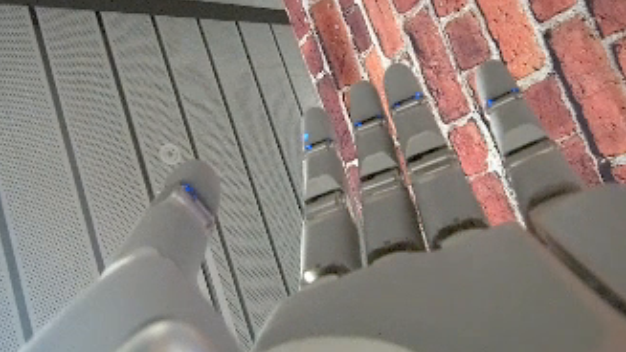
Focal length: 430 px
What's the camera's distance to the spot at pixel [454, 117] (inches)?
It's about 29.2 in away.
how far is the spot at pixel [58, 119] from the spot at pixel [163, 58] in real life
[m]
Estimated: 0.429 m.
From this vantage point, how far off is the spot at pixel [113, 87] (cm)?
Its depth is about 141.6 cm.
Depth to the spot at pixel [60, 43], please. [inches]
Roughly 53.0 in from the viewpoint.
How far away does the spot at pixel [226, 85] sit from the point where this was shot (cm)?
Looks like 171.4 cm.
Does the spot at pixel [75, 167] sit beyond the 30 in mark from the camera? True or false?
True.
